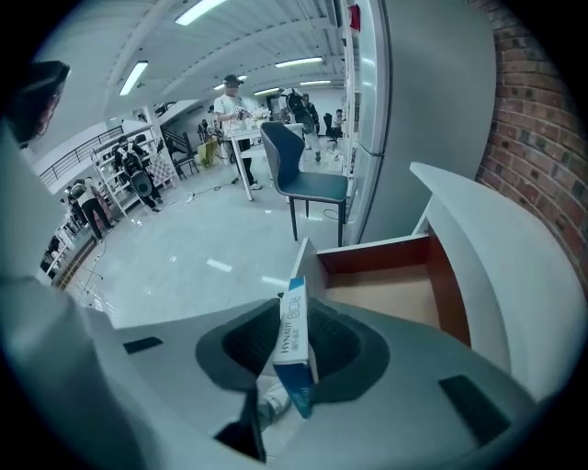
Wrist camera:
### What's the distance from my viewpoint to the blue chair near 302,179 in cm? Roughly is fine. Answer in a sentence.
It's 91 cm away.

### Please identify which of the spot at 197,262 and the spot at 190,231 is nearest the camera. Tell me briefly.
The spot at 197,262, by the look of it.

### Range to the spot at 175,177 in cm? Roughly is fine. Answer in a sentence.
It's 265 cm away.

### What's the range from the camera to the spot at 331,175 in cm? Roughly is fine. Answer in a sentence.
It's roughly 94 cm from the lens.

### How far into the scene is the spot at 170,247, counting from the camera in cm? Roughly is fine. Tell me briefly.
Looks like 115 cm.

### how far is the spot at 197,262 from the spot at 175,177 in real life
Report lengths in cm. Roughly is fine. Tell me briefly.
Somewhere around 313 cm.

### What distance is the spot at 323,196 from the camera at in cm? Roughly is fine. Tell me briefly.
Roughly 72 cm.

